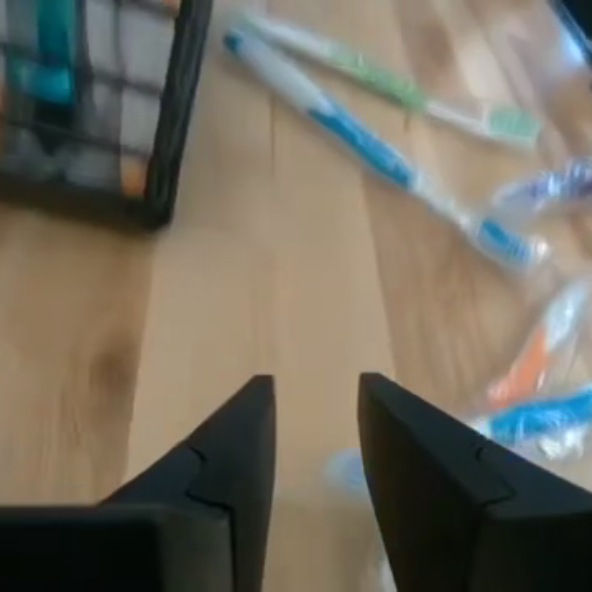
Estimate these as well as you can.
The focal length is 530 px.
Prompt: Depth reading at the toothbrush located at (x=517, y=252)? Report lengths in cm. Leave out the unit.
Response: 22.5

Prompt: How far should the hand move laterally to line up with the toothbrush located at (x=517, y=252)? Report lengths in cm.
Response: 9.3 to the right

